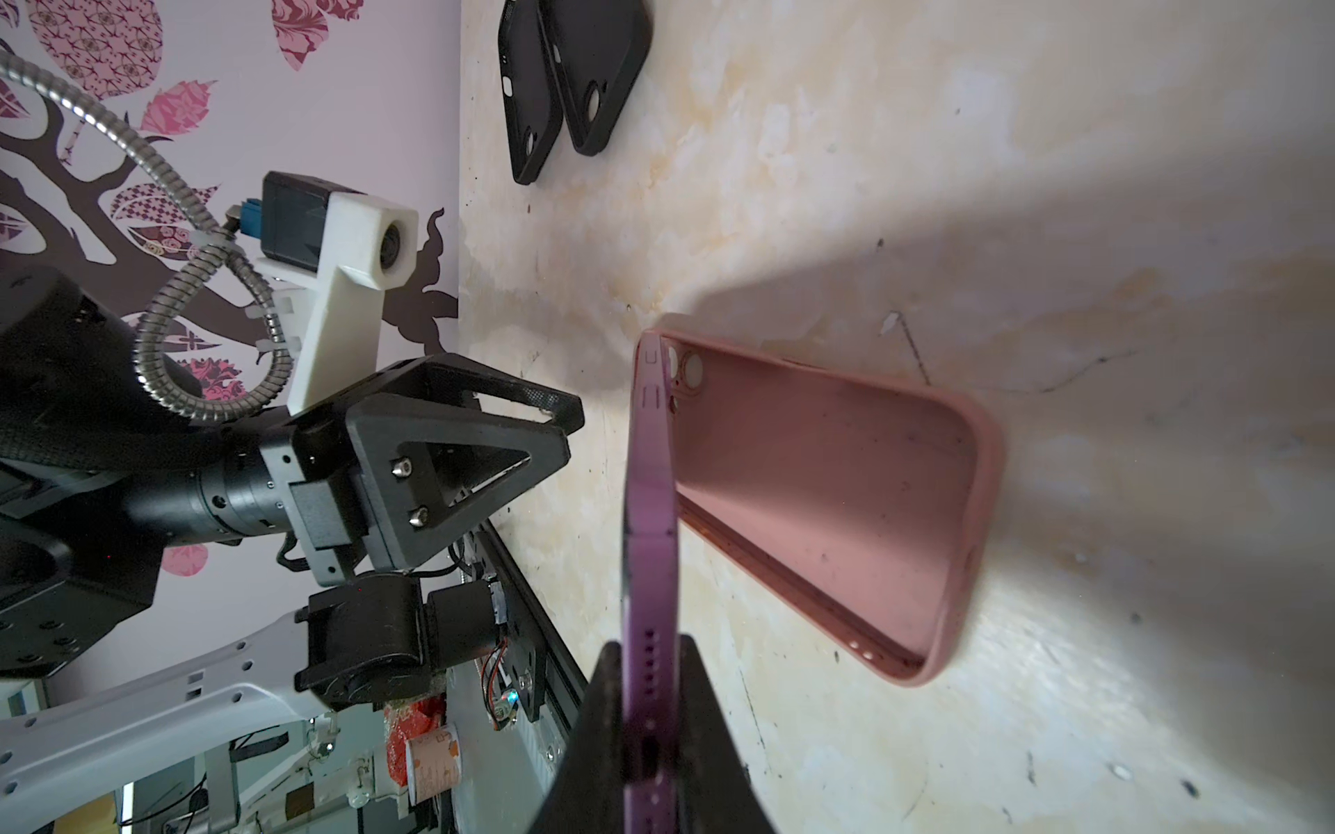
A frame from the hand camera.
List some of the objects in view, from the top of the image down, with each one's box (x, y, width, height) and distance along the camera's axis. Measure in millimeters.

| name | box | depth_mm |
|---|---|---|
| black phone case | [539, 0, 113, 156] | 260 |
| black phone case | [498, 0, 65, 185] | 352 |
| pink phone case | [645, 331, 359, 354] | 137 |

